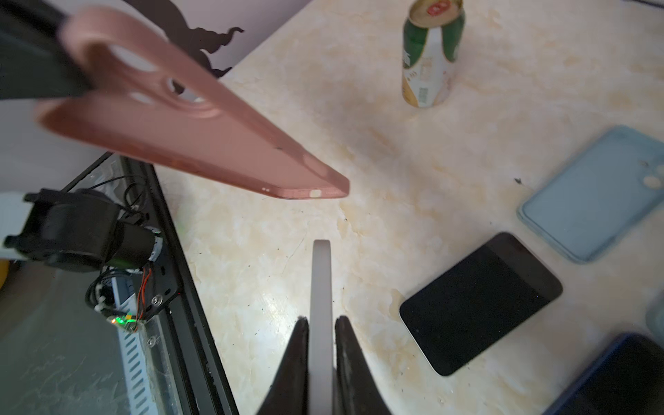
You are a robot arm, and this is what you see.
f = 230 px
Question: Looking at this picture, how long is the phone at 457,316, in mm? Answer in JSON.
Answer: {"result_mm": 144}

Question: Where along the depth axis is the phone at 457,316, counting from the camera, in mm? Answer in JSON.
Answer: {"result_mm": 235}

